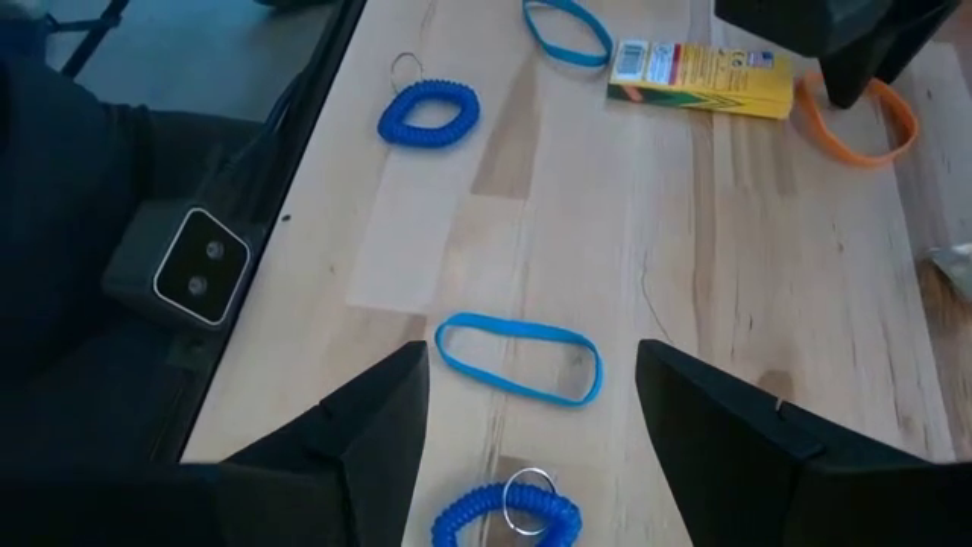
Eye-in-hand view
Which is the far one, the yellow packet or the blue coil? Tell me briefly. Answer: The yellow packet is the farther one.
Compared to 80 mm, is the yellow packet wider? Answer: nope
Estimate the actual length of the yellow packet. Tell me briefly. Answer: Around 94 mm long.
